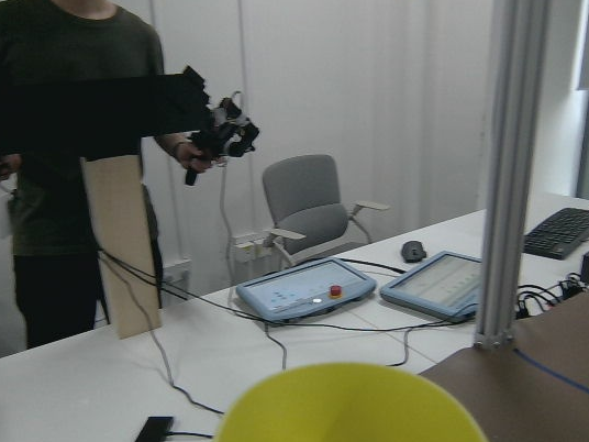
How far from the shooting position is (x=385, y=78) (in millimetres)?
2840

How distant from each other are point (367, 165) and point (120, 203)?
84.29 inches

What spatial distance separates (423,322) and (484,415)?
0.424 meters

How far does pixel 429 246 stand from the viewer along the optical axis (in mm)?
1446

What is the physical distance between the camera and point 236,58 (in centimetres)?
240.5

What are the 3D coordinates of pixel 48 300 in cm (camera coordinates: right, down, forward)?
(-61.0, 19.8, 127.5)

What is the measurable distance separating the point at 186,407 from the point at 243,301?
0.381 metres

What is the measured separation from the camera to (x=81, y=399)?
87.2 cm

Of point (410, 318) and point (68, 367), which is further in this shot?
point (410, 318)

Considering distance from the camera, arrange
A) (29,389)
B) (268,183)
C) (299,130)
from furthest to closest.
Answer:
1. (299,130)
2. (268,183)
3. (29,389)

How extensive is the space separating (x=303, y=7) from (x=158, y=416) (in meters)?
2.220

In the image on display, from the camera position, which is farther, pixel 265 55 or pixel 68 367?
pixel 265 55

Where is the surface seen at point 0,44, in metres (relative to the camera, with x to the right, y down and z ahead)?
(-0.633, -0.380, 1.122)

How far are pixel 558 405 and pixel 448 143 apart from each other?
6.914 feet

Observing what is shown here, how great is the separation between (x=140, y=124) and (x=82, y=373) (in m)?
0.483

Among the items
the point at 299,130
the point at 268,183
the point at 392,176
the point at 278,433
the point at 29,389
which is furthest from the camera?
the point at 392,176

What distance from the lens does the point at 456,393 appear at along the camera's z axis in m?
0.686

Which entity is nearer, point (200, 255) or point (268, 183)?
point (268, 183)

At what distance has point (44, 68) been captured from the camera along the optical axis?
3.784 ft

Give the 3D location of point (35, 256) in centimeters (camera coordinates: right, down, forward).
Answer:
(-62.3, 8.6, 124.1)

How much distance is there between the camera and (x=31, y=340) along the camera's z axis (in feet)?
4.313

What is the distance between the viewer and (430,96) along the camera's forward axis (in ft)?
8.645

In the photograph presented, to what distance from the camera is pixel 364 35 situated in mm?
2768
